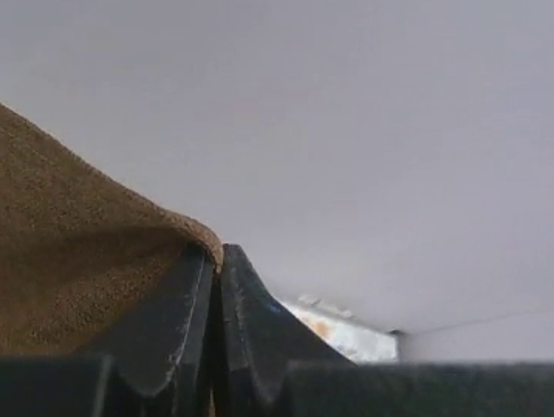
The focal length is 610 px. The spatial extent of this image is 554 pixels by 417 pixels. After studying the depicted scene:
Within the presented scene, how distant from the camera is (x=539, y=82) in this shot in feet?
1.349

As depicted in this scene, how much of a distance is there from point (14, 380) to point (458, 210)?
591 mm

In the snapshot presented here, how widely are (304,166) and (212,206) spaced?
0.116 m

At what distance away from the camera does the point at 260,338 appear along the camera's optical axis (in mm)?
87

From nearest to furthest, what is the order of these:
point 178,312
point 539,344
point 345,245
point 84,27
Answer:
point 178,312
point 84,27
point 345,245
point 539,344

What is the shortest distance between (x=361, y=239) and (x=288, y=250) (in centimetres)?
8.2

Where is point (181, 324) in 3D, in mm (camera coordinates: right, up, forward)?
(-14, -17, 91)

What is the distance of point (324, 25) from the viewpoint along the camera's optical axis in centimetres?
35.5

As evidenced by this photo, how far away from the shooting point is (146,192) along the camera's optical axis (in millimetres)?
554

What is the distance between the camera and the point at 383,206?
587mm

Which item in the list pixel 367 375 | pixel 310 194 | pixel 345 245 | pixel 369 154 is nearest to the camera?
pixel 367 375

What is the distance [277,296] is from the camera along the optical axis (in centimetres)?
79.0

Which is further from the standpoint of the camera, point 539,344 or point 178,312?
point 539,344

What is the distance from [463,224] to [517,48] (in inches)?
10.82

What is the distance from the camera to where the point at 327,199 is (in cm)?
56.7

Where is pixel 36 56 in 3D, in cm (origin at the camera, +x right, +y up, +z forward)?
(-15.6, 9.8, 37.6)

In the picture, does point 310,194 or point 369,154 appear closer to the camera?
point 369,154

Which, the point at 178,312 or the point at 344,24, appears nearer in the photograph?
the point at 178,312

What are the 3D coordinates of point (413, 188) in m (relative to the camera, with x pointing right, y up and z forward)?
(0.121, 0.018, 0.553)

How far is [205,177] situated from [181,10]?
0.208m

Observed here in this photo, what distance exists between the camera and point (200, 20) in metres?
0.349

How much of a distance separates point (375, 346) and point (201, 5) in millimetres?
715

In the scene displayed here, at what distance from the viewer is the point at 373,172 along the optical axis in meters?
0.523
